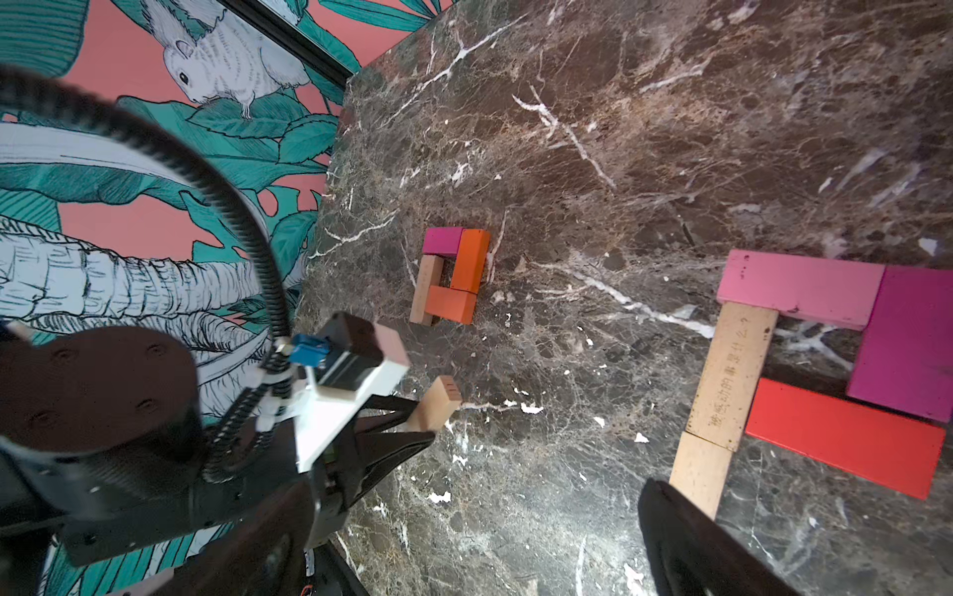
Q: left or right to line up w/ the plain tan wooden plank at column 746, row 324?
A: Right.
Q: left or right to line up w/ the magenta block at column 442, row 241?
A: Left.
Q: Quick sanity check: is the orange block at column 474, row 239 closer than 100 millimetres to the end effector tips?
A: No.
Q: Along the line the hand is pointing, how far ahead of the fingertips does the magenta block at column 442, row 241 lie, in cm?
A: About 30.2 centimetres.
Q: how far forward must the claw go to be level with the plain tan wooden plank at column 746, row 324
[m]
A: About 0.102 metres.
